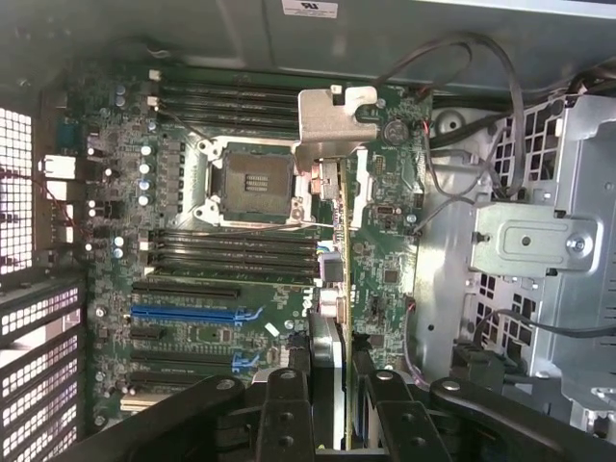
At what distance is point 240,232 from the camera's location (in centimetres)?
32.2

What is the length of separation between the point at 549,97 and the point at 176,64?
289 mm

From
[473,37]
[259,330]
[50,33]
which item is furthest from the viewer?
[259,330]

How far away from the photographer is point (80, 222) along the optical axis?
313mm

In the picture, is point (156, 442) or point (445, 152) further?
point (445, 152)

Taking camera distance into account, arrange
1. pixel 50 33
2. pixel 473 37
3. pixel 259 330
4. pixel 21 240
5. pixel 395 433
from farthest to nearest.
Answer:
pixel 259 330 → pixel 21 240 → pixel 50 33 → pixel 473 37 → pixel 395 433

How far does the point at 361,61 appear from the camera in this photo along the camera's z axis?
276mm

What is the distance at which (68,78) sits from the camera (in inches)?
11.76

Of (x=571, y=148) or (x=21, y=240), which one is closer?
(x=571, y=148)

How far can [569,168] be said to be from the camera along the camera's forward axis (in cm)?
25.0

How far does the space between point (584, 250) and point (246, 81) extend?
0.28 m

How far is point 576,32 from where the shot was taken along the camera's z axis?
210 millimetres

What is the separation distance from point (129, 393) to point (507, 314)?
1.048 ft

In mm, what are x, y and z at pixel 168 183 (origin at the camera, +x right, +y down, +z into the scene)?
(-116, -44, 317)

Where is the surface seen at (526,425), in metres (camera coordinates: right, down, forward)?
(0.049, 0.042, 0.084)

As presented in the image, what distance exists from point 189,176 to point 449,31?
21.9cm

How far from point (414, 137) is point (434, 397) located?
0.26 m

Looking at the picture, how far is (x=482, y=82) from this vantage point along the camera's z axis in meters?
0.30

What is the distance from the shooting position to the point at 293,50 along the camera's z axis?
26.8 cm

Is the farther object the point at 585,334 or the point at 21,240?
the point at 21,240

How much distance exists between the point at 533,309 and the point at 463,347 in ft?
0.18

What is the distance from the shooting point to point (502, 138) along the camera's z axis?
32.1 cm

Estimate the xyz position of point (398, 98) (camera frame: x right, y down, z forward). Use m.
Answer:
(0.077, -0.115, 0.318)
